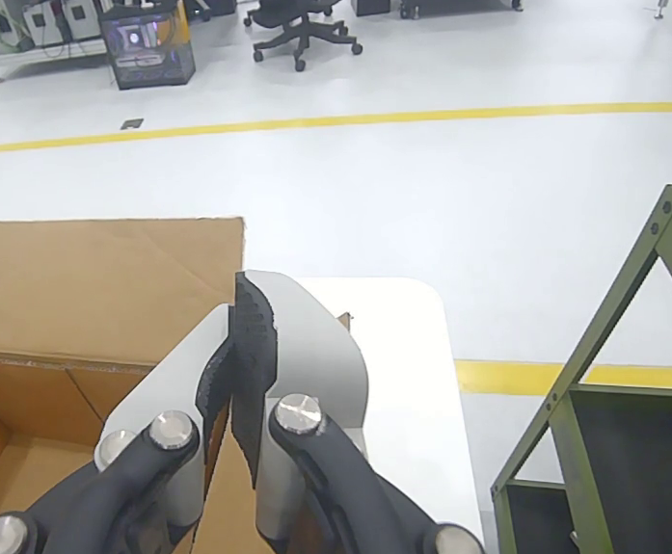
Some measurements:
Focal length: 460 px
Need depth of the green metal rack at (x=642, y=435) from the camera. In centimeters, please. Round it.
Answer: 67 cm
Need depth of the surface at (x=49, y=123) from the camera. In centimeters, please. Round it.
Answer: 249 cm
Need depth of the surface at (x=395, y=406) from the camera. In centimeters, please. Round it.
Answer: 50 cm
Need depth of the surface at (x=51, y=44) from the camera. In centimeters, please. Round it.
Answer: 295 cm
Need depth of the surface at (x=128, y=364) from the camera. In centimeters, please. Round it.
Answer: 35 cm
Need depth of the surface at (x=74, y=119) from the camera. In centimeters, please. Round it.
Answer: 250 cm
